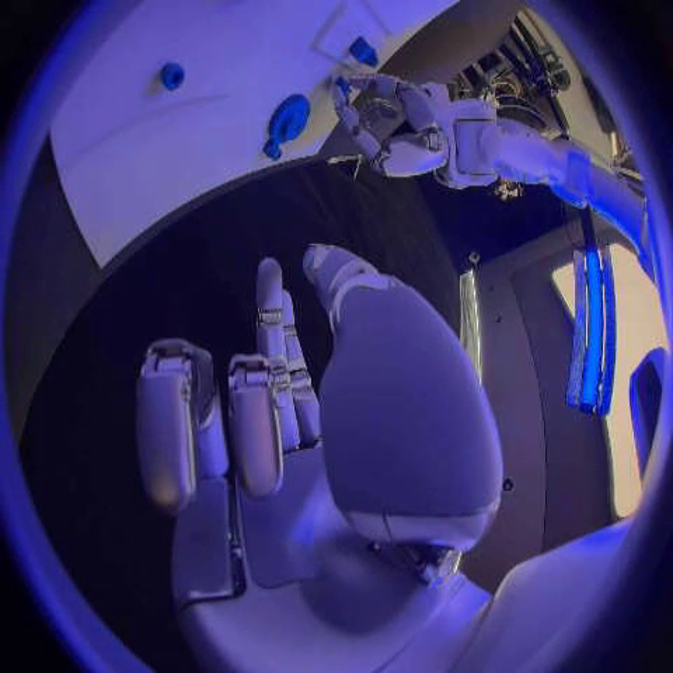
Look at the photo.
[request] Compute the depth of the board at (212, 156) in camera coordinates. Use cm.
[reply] 14cm
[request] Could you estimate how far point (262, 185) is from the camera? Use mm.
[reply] 255mm
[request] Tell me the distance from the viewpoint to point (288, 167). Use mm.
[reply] 294mm
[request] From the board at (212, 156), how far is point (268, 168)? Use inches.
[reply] 5in
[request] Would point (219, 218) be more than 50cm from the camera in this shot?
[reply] No
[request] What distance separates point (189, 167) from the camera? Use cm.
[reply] 13cm
